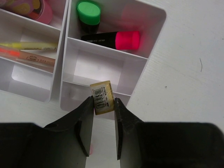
- What's the real length of the tiny eraser at x=102, y=96, longest dimension?
- 1.2 inches
- Determine the physical width of the tiny eraser at x=102, y=96.
- 0.8 inches
- depth from camera for the tiny eraser at x=102, y=96
- 5.5 inches
